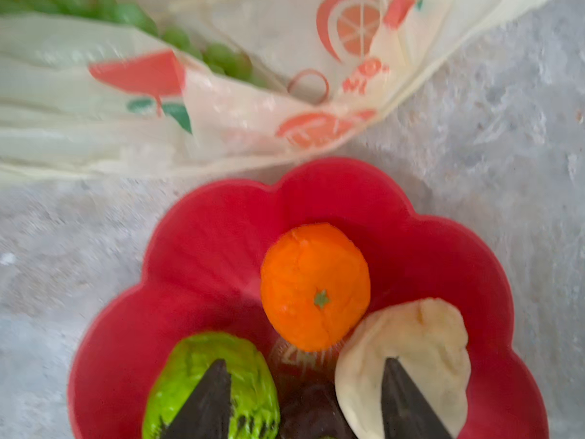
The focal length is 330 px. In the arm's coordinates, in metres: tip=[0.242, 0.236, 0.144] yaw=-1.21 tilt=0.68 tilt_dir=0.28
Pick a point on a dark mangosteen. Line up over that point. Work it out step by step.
Dark mangosteen: pixel (308, 412)
Going straight down, the gripper lands at: (299, 321)
Error right in the picture ≈ 0.007 m
Error up in the picture ≈ -0.047 m
Picture right, in the arm's axes = (cos(yaw), sin(yaw)) = (cos(-1.21), sin(-1.21)) = (0.353, -0.936)
Picture up, in the arm's axes = (-sin(yaw), cos(yaw)) = (0.936, 0.353)
Move = error right · picture right + error up · picture up = 0.007 · (0.353, -0.936) + (-0.047) · (0.936, 0.353) = (-0.042, -0.023) m
Target = tip + move = (0.242, 0.236) + (-0.042, -0.023) = (0.200, 0.213) m
Distance to move = √((-0.042)² + (-0.023)²) = 0.048 m
Already lined up (within 0.02 m)? 0.048 ≥ 0.02, so no
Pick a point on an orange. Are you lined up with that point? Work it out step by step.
Orange: pixel (316, 286)
Going straight down, the gripper lands at: (299, 321)
Error right in the picture ≈ 0.009 m
Error up in the picture ≈ 0.017 m
Picture right, in the arm's axes = (cos(yaw), sin(yaw)) = (cos(-1.21), sin(-1.21)) = (0.353, -0.936)
Picture up, in the arm's axes = (-sin(yaw), cos(yaw)) = (0.936, 0.353)
Move = error right · picture right + error up · picture up = 0.009 · (0.353, -0.936) + 0.017 · (0.936, 0.353) = (0.019, -0.002) m
Target = tip + move = (0.242, 0.236) + (0.019, -0.002) = (0.261, 0.234) m
Distance to move = √(0.019² + (-0.002)²) = 0.019 m
Lined up (within 0.02 m)? 0.019 < 0.02, so yes
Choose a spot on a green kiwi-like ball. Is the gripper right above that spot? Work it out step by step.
Green kiwi-like ball: pixel (178, 387)
Going straight down, the gripper lands at: (299, 321)
Error right in the picture ≈ -0.057 m
Error up in the picture ≈ -0.026 m
Picture right, in the arm's axes = (cos(yaw), sin(yaw)) = (cos(-1.21), sin(-1.21)) = (0.353, -0.936)
Picture up, in the arm's axes = (-sin(yaw), cos(yaw)) = (0.936, 0.353)
Move = error right · picture right + error up · picture up = -0.057 · (0.353, -0.936) + (-0.026) · (0.936, 0.353) = (-0.044, 0.044) m
Target = tip + move = (0.242, 0.236) + (-0.044, 0.044) = (0.198, 0.280) m
Distance to move = √((-0.044)² + 0.044²) = 0.062 m
Lined up (within 0.02 m)? 0.062 ≥ 0.02, so no
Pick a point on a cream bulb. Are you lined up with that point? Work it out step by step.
Cream bulb: pixel (418, 342)
Going straight down, the gripper lands at: (299, 321)
Error right in the picture ≈ 0.060 m
Error up in the picture ≈ -0.008 m
Picture right, in the arm's axes = (cos(yaw), sin(yaw)) = (cos(-1.21), sin(-1.21)) = (0.353, -0.936)
Picture up, in the arm's axes = (-sin(yaw), cos(yaw)) = (0.936, 0.353)
Move = error right · picture right + error up · picture up = 0.060 · (0.353, -0.936) + (-0.008) · (0.936, 0.353) = (0.014, -0.059) m
Target = tip + move = (0.242, 0.236) + (0.014, -0.059) = (0.256, 0.177) m
Distance to move = √(0.014² + (-0.059)²) = 0.061 m
Lined up (within 0.02 m)? 0.061 ≥ 0.02, so no
